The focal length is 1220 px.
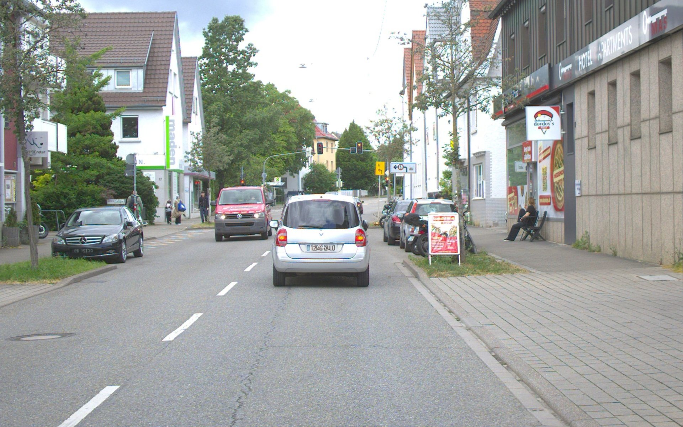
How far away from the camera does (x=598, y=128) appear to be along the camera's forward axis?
29.2m

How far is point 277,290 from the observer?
66.8 ft

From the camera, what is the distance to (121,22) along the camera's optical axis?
2946 inches

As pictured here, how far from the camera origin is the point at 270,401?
9.39m

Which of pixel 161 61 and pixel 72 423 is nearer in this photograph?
pixel 72 423

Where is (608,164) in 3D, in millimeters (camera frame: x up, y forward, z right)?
(1025, 28186, 6225)

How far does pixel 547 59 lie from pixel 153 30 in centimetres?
4216

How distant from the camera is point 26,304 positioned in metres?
18.9

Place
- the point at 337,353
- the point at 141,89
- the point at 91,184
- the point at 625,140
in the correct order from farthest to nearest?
the point at 141,89 → the point at 91,184 → the point at 625,140 → the point at 337,353

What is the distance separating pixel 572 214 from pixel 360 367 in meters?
22.9

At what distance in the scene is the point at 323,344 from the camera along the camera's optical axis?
12962 mm

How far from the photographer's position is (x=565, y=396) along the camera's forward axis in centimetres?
952

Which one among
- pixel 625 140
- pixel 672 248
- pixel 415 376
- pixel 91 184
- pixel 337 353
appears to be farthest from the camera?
pixel 91 184

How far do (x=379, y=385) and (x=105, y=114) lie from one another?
160ft

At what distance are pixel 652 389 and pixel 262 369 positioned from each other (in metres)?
3.45

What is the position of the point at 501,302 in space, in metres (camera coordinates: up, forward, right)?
(-1.35, 17.73, 2.35)

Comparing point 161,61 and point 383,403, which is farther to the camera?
point 161,61

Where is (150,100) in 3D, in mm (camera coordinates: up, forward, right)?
(6204, 70389, -10909)

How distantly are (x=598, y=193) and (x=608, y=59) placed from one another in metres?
3.65

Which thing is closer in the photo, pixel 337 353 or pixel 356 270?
pixel 337 353

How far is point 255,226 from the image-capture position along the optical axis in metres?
43.3

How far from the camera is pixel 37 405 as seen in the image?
9.27 meters

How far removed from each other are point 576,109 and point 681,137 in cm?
1021
